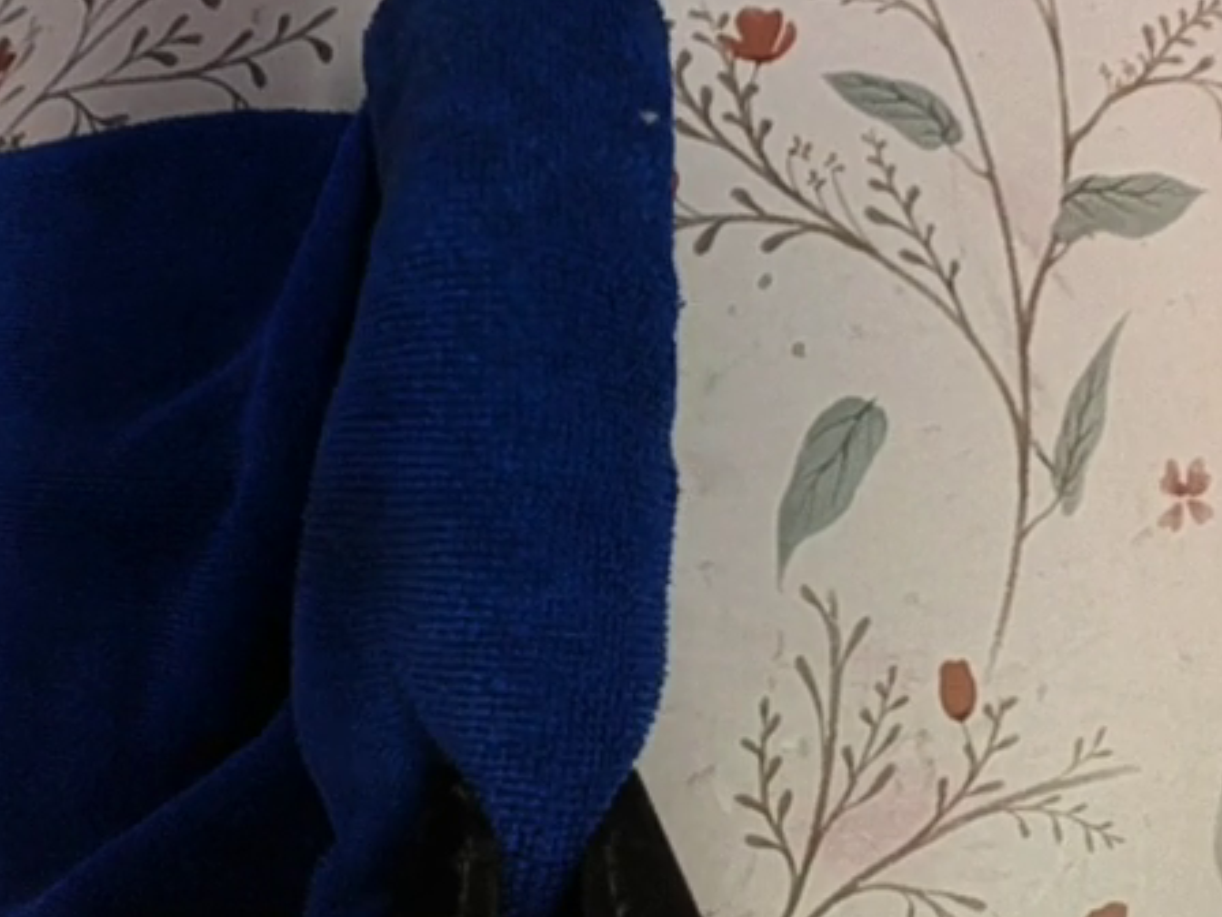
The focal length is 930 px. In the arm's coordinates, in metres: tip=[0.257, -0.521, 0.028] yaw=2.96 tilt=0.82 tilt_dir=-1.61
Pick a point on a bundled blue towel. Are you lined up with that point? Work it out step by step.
Bundled blue towel: pixel (178, 487)
Going straight down, the gripper lands at: (541, 800)
Offset right in the image ≈ -0.054 m
Offset up in the image ≈ 0.040 m
Image right, in the arm's axes = (cos(yaw), sin(yaw)) = (cos(2.96), sin(2.96)) = (-0.984, 0.181)
Image up, in the arm's axes = (-sin(yaw), cos(yaw)) = (-0.181, -0.984)
Move = offset right × image right + offset up × image up = -0.054 × (-0.984, 0.181) + 0.040 × (-0.181, -0.984) = (0.046, -0.049) m
Target = tip + move = (0.257, -0.521) + (0.046, -0.049) = (0.303, -0.570) m
Distance to move = √(0.046² + (-0.049)²) = 0.067 m
Lined up (within 0.02 m)? 0.067 ≥ 0.02, so no
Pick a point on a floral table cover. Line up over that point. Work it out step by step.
Floral table cover: pixel (1046, 697)
Going straight down, the gripper lands at: (541, 800)
Offset right in the image ≈ 0.066 m
Offset up in the image ≈ 0.007 m
Image right, in the arm's axes = (cos(yaw), sin(yaw)) = (cos(2.96), sin(2.96)) = (-0.984, 0.181)
Image up, in the arm's axes = (-sin(yaw), cos(yaw)) = (-0.181, -0.984)
Move = offset right × image right + offset up × image up = 0.066 × (-0.984, 0.181) + 0.007 × (-0.181, -0.984) = (-0.066, 0.005) m
Target = tip + move = (0.257, -0.521) + (-0.066, 0.005) = (0.191, -0.516) m
Distance to move = √((-0.066)² + 0.005²) = 0.066 m
Lined up before moving (within 0.02 m)? 0.066 ≥ 0.02, so no
